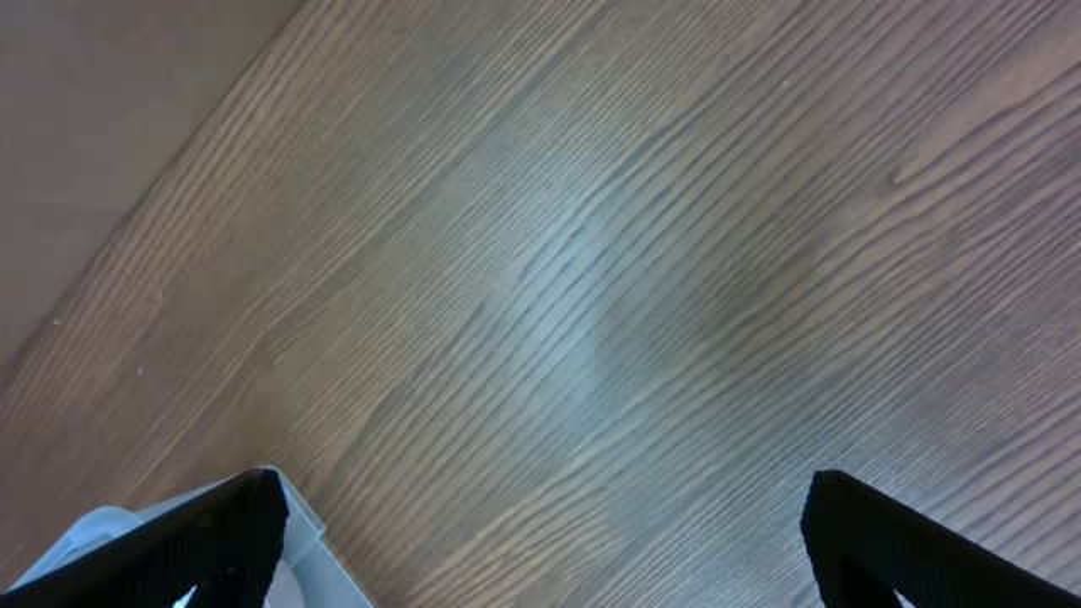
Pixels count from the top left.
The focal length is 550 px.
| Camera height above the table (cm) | 37 |
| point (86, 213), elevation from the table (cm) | 3 |
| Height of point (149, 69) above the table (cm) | 6 |
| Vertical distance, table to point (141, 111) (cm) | 5 |
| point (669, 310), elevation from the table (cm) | 0 |
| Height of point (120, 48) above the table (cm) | 9 |
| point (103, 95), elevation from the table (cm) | 8 |
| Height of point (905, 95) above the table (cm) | 0 |
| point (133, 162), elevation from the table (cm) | 3 |
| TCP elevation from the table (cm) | 28 |
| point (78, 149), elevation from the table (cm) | 7 |
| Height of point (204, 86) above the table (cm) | 2 |
